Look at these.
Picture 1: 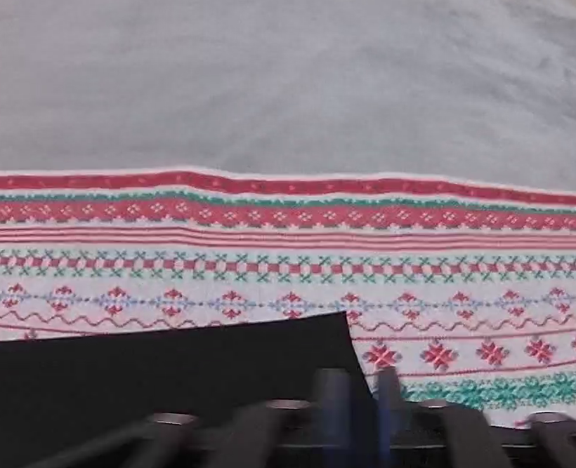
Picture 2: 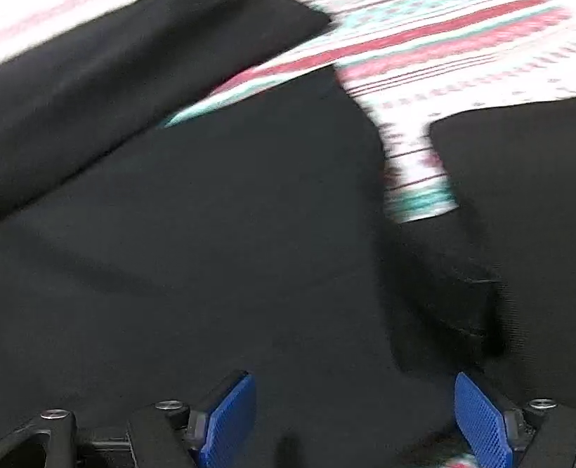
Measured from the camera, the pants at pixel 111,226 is 263 millimetres away.
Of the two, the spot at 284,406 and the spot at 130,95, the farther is the spot at 130,95.
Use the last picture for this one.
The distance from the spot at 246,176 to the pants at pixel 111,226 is 75 millimetres.
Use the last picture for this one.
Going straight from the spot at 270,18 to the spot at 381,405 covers 302 millimetres.
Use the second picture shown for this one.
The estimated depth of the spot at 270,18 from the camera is 375 millimetres.
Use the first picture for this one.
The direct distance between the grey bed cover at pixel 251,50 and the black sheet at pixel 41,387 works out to 348 millimetres.
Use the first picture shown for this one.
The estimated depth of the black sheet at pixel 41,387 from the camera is 206 millimetres.
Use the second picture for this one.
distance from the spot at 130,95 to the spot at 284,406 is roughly 239 millimetres
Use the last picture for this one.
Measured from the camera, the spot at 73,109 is 338 millimetres away.
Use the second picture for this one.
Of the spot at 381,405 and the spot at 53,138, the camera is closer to the spot at 381,405.
